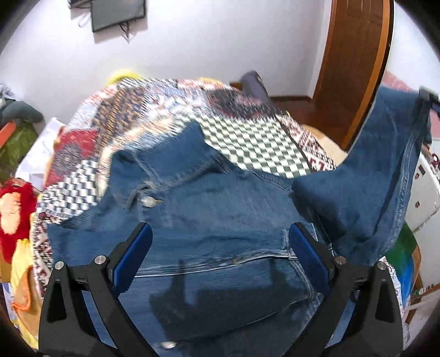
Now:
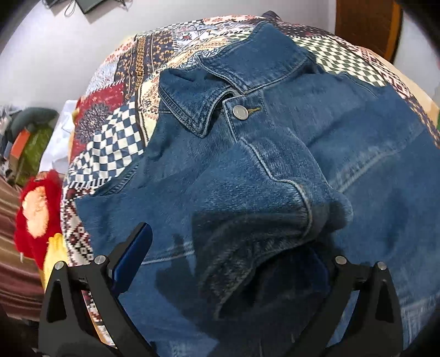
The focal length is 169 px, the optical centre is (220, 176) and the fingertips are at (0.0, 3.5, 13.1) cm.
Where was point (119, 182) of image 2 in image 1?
[77, 220]
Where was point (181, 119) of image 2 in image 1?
[115, 197]
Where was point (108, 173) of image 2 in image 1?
[70, 211]
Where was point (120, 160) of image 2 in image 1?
[79, 204]
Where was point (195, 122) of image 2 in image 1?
[121, 201]
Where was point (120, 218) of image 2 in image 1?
[74, 247]
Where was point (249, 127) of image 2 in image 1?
[151, 213]
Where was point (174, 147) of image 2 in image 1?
[111, 211]
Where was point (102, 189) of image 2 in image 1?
[65, 221]
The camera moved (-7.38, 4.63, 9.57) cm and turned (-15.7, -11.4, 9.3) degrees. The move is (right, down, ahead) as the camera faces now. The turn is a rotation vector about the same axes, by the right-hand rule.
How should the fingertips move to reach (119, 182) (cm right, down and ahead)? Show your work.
Same point in image 1: (77, 220)
Lens distortion: too large to triangulate
Estimated depth: about 21.1 cm
Right of the camera: about -14.4 cm
Down from the camera: about 0.8 cm
Offset = (right, down, depth) - fingertips = (-14.4, 0.8, 21.1) - (0.0, 3.5, 13.1) = (-14.4, -2.7, 8.0) cm
Between the fingers? no
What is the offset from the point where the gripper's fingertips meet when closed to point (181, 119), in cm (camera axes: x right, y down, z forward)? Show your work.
Same point in image 1: (115, 197)
Lens distortion: too large to triangulate
Estimated depth: about 16.4 cm
Right of the camera: about -4.0 cm
Down from the camera: about -5.8 cm
Offset = (right, down, depth) - fingertips = (-4.0, -5.8, 16.4) - (0.0, 3.5, 13.1) = (-4.0, -9.3, 3.3) cm
Between the fingers? no
